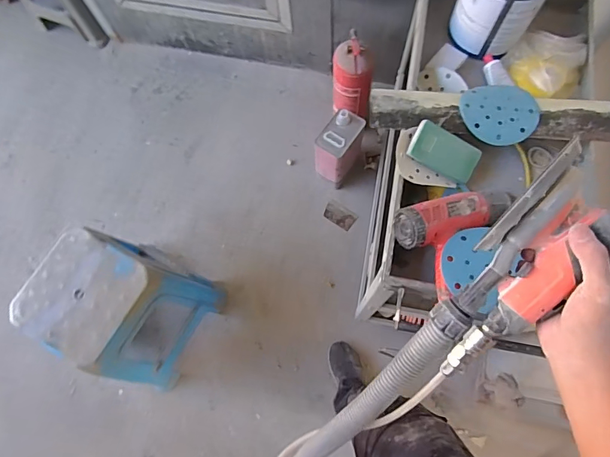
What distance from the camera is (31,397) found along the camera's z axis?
1.347 m

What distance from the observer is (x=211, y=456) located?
1.286 meters

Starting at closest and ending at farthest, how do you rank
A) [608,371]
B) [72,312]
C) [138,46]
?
[608,371], [72,312], [138,46]

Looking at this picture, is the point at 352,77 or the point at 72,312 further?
the point at 352,77

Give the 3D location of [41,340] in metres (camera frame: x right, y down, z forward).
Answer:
(-0.615, 0.262, 0.969)

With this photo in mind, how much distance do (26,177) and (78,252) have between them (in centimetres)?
75.0

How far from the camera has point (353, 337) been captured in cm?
133.4

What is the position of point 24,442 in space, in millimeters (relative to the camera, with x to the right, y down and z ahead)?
(-910, 693, 1346)

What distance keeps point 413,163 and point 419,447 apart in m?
0.477

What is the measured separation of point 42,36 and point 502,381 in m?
2.090

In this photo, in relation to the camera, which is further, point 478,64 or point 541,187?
point 478,64

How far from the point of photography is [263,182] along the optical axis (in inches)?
60.89

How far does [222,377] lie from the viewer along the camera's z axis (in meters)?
1.340

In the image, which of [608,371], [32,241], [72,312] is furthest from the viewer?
[32,241]

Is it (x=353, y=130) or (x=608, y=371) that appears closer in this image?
(x=608, y=371)

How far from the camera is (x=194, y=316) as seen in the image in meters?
1.240

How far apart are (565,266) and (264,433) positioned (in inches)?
45.15

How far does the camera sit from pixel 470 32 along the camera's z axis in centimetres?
85.4

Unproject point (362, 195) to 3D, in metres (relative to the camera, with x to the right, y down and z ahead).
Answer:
(0.206, -0.117, 1.489)

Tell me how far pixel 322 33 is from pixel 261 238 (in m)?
0.739

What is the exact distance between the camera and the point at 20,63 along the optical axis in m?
1.711

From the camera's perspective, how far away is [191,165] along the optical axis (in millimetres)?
1586

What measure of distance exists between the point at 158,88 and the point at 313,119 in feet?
2.122
